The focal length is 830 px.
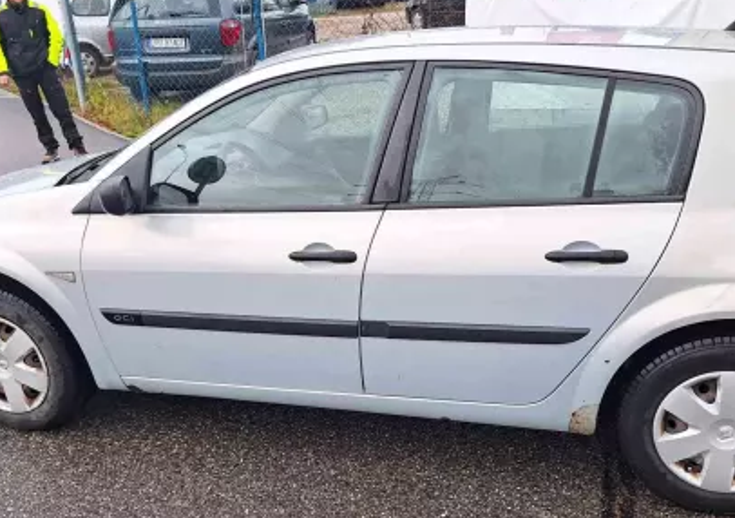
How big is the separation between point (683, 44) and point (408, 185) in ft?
3.40

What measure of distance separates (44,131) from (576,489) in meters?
7.22

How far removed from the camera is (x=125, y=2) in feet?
35.6

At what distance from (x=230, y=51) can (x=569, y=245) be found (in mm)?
7930

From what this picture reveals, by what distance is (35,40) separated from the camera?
830 centimetres

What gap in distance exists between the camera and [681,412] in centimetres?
266

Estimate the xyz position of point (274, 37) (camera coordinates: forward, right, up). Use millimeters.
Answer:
(10902, -1194, 2848)

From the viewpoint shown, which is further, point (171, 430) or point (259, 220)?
point (171, 430)

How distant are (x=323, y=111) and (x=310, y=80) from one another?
0.16 metres

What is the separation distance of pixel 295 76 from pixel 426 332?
104cm

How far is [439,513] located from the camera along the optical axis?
285cm

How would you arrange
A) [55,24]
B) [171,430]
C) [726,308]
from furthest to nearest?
[55,24]
[171,430]
[726,308]

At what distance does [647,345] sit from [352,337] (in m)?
1.00

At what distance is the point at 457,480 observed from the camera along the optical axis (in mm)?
3037

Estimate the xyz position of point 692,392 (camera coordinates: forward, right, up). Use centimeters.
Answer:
(264, 106, -43)

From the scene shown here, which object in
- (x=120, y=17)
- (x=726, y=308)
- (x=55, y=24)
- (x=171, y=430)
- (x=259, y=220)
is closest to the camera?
(x=726, y=308)

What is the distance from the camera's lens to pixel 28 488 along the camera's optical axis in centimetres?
314

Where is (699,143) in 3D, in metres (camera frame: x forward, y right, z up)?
(2.58, 1.04, 0.36)

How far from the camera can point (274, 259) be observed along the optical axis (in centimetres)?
291

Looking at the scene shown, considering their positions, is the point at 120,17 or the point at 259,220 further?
the point at 120,17

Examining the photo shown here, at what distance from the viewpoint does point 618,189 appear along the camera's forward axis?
2650 millimetres

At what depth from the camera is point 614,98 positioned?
2.69 m

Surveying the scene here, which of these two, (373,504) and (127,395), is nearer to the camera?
(373,504)
